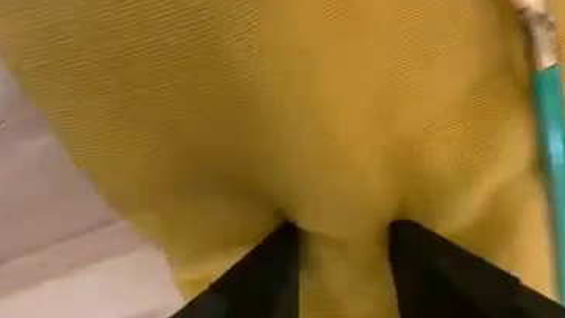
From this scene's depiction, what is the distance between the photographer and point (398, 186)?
103 mm

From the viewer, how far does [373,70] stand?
0.095 m

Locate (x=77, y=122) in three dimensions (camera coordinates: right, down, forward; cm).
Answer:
(-4.0, -0.7, 9.9)

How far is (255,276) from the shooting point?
0.076 m

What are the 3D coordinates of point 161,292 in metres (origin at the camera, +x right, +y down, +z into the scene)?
(-0.030, 0.033, 0.126)

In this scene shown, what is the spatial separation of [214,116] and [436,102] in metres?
0.043

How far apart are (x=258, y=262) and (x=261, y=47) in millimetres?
37

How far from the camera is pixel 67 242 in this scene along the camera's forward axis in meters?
0.116

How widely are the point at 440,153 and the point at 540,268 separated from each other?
0.039 m

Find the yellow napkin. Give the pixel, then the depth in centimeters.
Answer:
(314, 105), 9.5 centimeters

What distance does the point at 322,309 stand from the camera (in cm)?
11.1

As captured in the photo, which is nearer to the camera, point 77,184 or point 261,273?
point 261,273

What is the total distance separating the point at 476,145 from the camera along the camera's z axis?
10.0cm

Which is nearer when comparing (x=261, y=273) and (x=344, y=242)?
(x=261, y=273)

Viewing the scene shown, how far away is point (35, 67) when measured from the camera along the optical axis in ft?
0.308

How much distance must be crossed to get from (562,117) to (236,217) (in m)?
0.069

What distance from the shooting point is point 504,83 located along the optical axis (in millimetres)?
97
